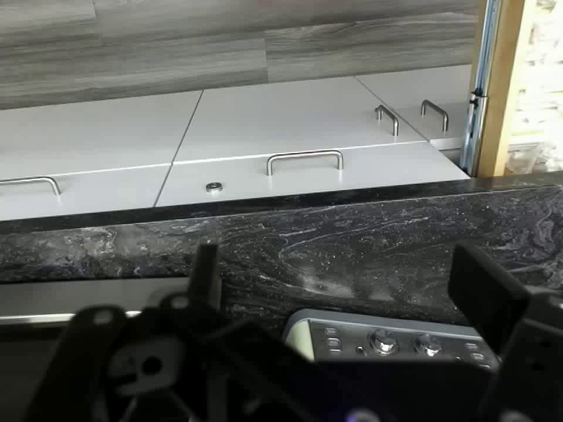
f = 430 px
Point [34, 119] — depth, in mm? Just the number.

949

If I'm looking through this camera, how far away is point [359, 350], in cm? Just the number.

50.9

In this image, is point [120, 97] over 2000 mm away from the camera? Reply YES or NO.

NO

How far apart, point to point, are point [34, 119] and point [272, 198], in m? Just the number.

0.730

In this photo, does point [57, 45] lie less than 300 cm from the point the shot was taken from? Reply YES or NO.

YES

